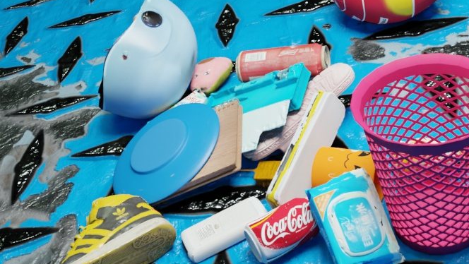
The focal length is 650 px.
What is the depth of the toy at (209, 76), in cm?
132.4
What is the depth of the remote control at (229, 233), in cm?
99.4
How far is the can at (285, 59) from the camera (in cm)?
120.1
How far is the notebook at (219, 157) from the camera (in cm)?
111.3
